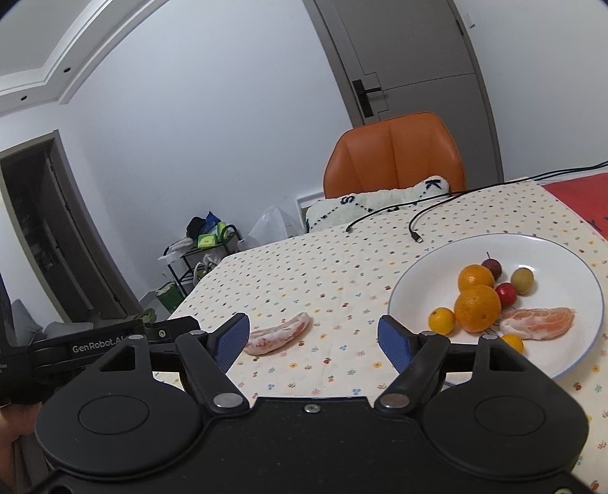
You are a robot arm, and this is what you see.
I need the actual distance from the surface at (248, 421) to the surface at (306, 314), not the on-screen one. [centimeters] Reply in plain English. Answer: The surface at (248, 421) and the surface at (306, 314) are 28.1 cm apart.
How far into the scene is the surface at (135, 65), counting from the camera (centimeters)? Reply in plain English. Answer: Looking through the camera, the surface at (135, 65) is about 150.6 cm away.
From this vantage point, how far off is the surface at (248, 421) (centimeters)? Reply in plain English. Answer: Measured from the camera, the surface at (248, 421) is 5.0 cm away.
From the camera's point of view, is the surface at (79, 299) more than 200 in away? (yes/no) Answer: no
